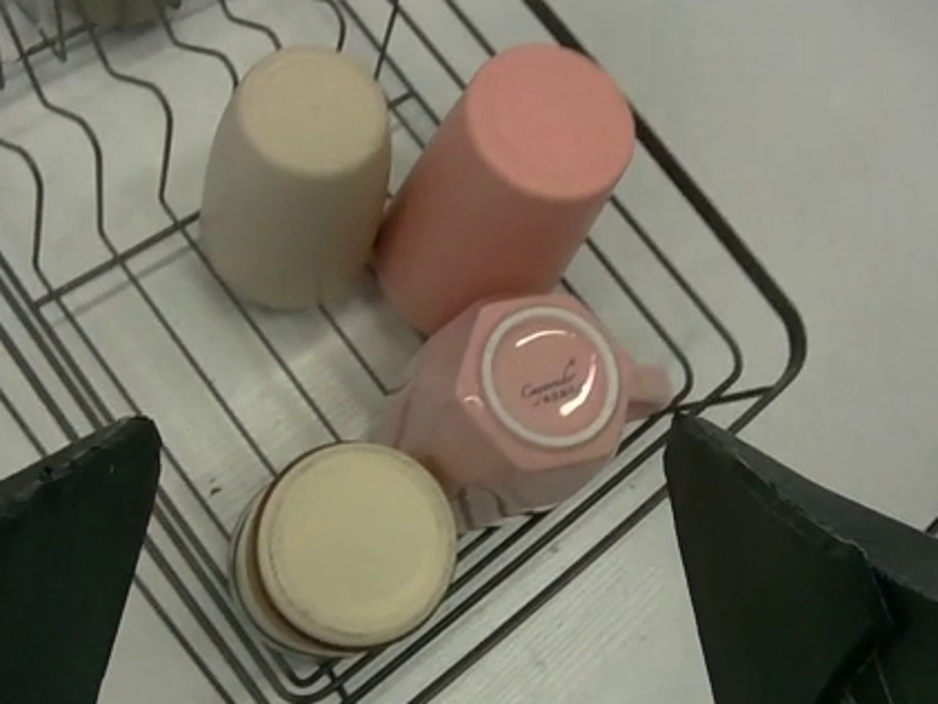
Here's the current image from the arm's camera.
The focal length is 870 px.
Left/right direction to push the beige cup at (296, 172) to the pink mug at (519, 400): right.
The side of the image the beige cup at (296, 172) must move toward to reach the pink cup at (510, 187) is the right.
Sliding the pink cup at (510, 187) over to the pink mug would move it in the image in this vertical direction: down.
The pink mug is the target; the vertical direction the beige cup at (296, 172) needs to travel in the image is down.
